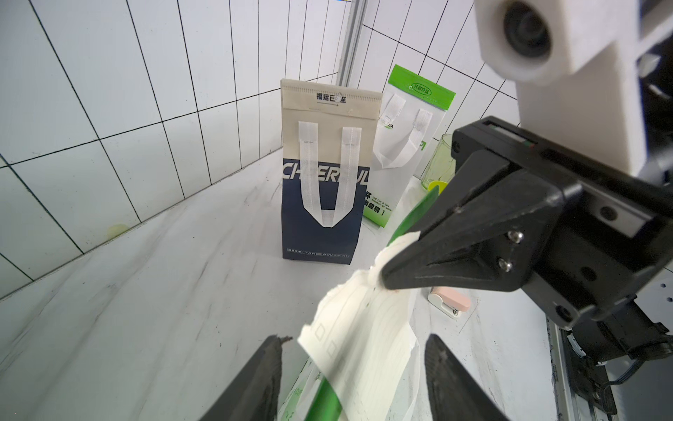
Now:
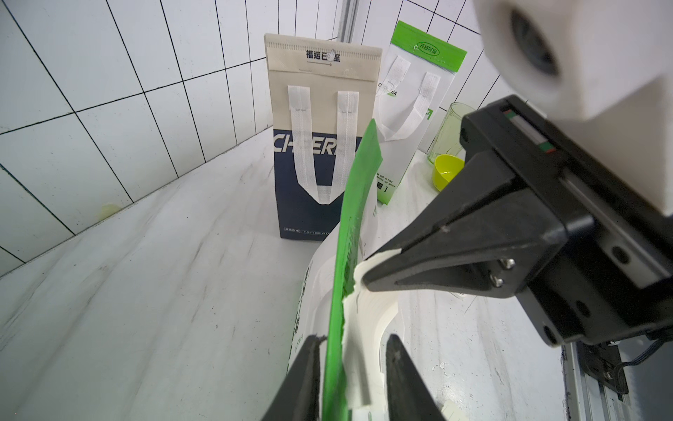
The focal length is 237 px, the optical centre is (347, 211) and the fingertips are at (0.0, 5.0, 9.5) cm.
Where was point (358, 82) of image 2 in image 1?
[361, 120]
